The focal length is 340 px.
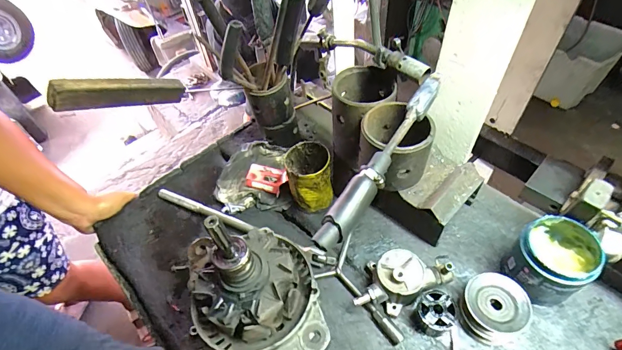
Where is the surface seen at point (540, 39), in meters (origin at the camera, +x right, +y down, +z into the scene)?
(0.525, -0.310, 0.784)

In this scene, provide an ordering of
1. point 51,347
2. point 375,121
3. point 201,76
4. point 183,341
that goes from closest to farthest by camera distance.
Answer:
point 51,347
point 375,121
point 183,341
point 201,76

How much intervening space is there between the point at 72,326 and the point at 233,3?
1.893 m

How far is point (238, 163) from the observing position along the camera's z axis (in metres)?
0.696

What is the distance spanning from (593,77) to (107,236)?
7.352 feet

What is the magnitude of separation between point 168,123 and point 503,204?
256.5cm

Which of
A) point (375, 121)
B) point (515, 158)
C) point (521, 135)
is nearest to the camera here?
point (375, 121)

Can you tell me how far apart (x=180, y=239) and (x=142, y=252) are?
68mm

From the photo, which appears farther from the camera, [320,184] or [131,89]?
[320,184]

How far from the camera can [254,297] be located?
334 mm

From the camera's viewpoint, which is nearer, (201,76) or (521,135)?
(521,135)

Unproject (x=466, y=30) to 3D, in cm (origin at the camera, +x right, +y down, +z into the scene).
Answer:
(28.2, -26.2, 62.0)

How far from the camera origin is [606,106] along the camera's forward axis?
1855 millimetres

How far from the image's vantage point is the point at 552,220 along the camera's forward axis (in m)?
0.465

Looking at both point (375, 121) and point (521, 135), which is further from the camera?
point (521, 135)

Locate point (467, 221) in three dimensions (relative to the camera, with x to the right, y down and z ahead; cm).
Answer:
(26.6, 7.9, 58.3)

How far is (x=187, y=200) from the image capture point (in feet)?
2.127

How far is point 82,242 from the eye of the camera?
1698 mm

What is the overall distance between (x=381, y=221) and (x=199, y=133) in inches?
77.23

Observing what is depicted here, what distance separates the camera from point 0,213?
2.710 feet

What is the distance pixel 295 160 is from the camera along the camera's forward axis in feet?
1.984

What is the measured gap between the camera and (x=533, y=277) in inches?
18.11

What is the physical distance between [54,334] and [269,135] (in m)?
0.445
